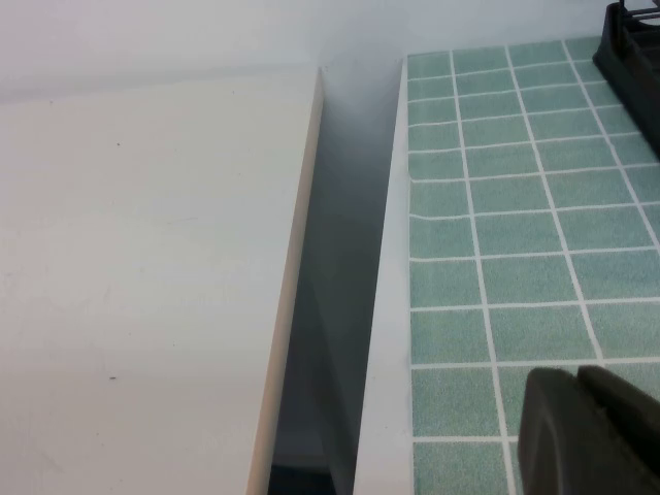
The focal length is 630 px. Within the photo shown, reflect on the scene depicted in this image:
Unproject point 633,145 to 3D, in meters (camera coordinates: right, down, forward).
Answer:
(0.207, -0.074, 0.435)

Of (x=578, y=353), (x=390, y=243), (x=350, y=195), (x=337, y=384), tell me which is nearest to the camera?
(x=578, y=353)

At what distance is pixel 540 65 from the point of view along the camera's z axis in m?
0.551

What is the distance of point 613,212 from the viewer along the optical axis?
15.12 inches

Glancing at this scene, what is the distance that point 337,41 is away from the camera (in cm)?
62.2

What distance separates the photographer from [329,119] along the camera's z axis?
0.675 meters

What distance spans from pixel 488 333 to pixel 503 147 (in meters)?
0.184

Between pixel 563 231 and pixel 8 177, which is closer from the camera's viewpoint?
pixel 563 231

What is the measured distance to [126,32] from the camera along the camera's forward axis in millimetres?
645

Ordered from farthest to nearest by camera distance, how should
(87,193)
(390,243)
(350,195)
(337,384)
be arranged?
(337,384), (350,195), (87,193), (390,243)

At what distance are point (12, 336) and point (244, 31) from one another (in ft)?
1.227

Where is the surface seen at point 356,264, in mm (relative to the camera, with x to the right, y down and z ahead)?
(31, 14, 796)

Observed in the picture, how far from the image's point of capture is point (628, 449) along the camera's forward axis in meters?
0.085

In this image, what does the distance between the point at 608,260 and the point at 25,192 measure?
1.513 ft

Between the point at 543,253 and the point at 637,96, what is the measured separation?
171mm

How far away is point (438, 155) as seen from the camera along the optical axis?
46.9 centimetres

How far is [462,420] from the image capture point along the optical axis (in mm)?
289

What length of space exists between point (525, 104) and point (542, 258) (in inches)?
7.41

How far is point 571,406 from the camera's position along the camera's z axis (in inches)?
3.79

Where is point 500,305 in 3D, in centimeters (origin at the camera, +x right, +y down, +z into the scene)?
(9.1, 2.8, 34.0)

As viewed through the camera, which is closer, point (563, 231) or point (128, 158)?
point (563, 231)

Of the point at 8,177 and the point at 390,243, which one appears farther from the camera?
the point at 8,177

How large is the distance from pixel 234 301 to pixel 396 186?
0.475ft
